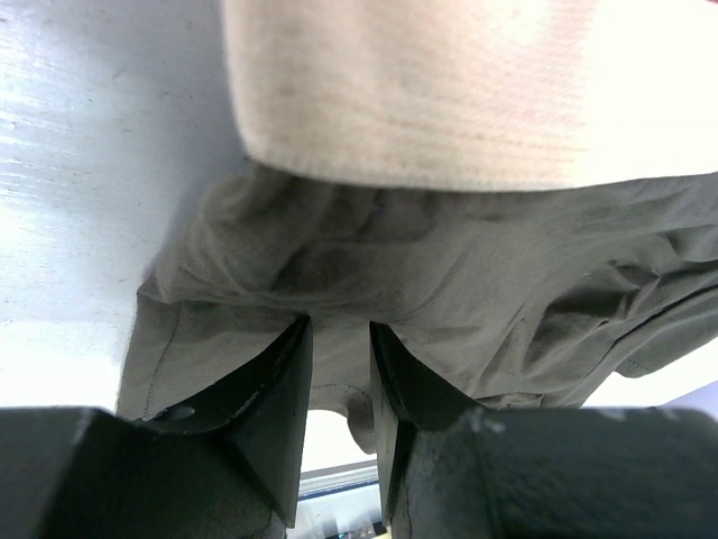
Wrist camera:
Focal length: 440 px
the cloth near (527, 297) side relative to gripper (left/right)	right
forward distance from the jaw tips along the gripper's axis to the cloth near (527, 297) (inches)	0.6
